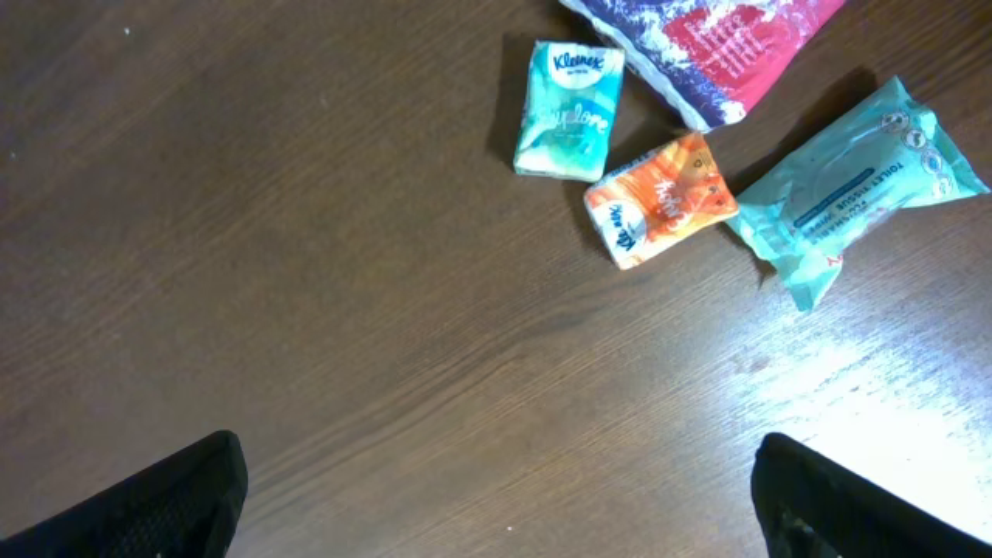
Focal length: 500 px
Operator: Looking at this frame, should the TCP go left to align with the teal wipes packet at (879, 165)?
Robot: No.
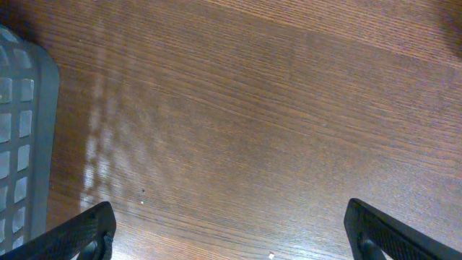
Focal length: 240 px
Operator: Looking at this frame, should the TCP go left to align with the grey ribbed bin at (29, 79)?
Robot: Yes.
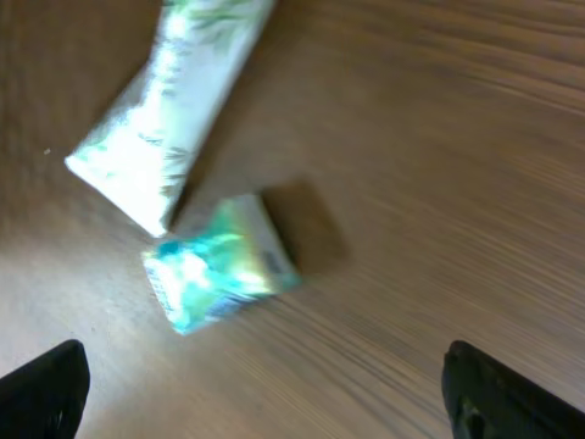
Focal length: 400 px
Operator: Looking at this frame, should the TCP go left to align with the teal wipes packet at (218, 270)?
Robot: Yes.
